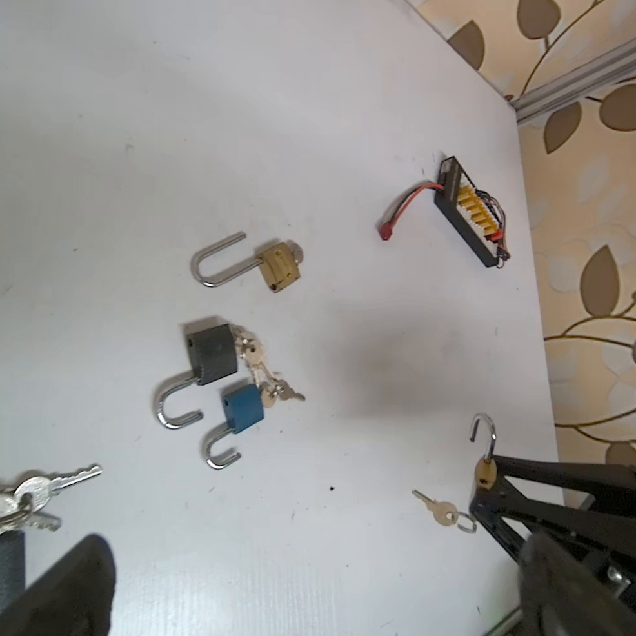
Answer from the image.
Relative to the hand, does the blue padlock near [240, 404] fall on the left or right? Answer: left
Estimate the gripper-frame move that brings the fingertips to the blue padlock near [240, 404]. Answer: left 4.9 cm / down 9.0 cm / forward 17.0 cm
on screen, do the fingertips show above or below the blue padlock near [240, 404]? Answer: below
